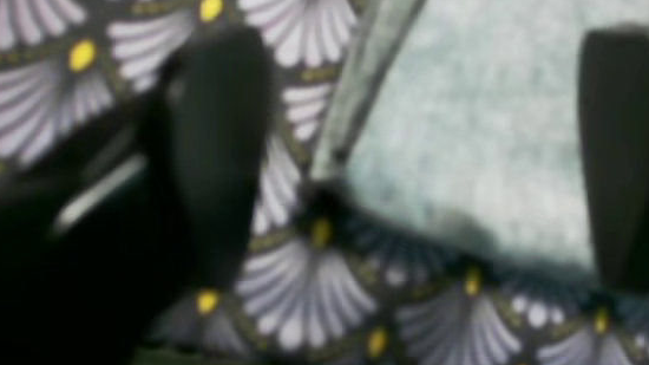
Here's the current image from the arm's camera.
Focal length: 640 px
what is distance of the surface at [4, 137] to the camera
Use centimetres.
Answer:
14 cm
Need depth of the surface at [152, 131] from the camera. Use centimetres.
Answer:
9 cm
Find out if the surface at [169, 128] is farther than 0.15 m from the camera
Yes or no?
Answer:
No
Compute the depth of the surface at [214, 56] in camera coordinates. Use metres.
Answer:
0.09 m
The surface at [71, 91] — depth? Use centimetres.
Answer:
14 cm
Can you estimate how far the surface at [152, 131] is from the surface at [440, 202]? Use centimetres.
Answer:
8 cm
